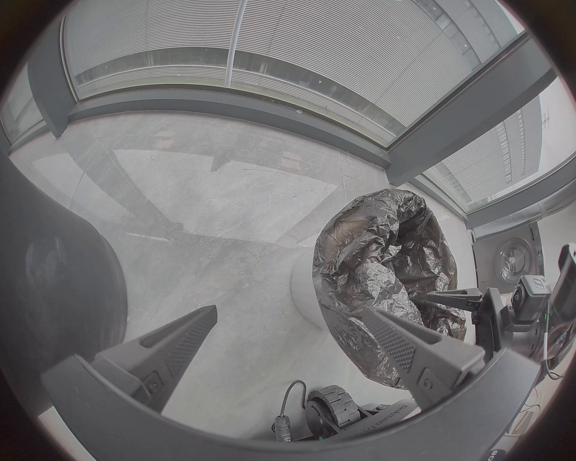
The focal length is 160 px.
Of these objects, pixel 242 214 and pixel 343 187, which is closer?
pixel 242 214

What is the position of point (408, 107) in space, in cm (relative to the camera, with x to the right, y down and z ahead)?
(46.1, -47.3, 40.7)

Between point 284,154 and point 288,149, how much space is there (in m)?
0.026

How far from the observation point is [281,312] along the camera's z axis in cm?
30.2

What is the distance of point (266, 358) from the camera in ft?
0.867

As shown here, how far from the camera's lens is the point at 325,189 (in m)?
0.433

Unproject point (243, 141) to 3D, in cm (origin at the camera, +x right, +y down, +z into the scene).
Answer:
(-12.2, -24.8, 39.0)

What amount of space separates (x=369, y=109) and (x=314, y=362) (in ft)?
2.703

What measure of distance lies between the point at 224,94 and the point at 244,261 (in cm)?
49.7

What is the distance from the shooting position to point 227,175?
1.142ft

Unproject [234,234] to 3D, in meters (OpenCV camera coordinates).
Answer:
(-0.111, 0.009, 0.317)

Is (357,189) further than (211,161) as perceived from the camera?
Yes

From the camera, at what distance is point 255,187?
363 millimetres

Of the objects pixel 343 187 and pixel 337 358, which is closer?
pixel 337 358

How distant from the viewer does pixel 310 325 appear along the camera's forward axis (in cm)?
31.1

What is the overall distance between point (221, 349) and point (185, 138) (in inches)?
20.06

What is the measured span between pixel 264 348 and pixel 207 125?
58.1cm

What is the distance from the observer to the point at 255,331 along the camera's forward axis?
0.903 feet

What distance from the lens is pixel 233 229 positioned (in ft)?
1.048

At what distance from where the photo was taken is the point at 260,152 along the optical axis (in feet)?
1.302

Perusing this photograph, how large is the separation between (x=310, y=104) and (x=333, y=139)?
148 mm
